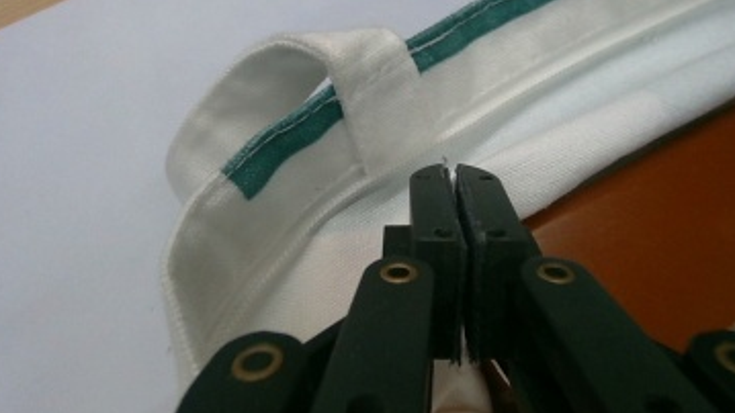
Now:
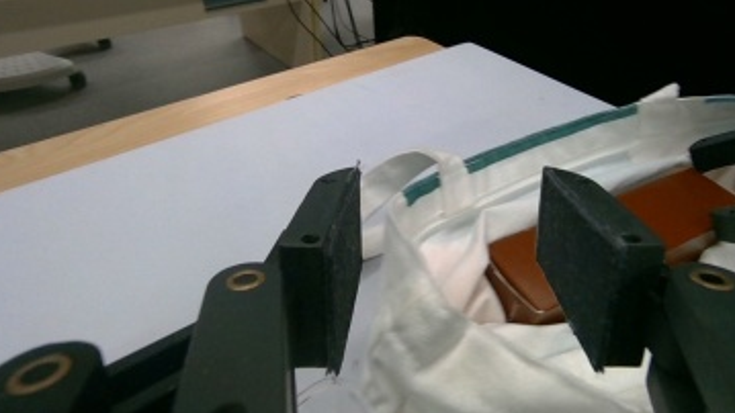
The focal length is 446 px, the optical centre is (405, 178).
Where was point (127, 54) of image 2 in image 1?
out of view
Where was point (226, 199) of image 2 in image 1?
[68, 138]
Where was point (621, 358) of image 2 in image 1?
on the gripper
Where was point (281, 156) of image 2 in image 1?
[160, 52]
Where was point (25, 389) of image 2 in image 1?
on the gripper
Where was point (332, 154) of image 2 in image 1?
[238, 39]
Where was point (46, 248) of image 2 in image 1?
out of view
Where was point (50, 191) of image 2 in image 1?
out of view
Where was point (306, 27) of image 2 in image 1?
out of view
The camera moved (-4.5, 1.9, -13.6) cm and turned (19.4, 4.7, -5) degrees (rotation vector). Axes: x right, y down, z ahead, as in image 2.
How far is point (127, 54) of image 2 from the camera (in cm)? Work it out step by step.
Same point in image 1: out of view, so can't triangulate
Depth ≈ 174.8 cm
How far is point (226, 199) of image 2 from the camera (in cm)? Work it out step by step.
Same point in image 1: (68, 138)
Lens distortion: small
Corrected for the turn = (68, 138) rotated by (-19.4, -4.7, 5) degrees = (-1, 260)
Shift in x = -1 - 226 = -227 px
Pixels from centre = -1 - 405 = -406 px
Depth = (focal length × move right - pixels from centre × move ahead) / shift = (446 × (-4.5) - (-406) × (-13.6)) / (-227) = (-2007 - 5521.6) / (-227) = -7528.6 / (-227) = 33.2 cm
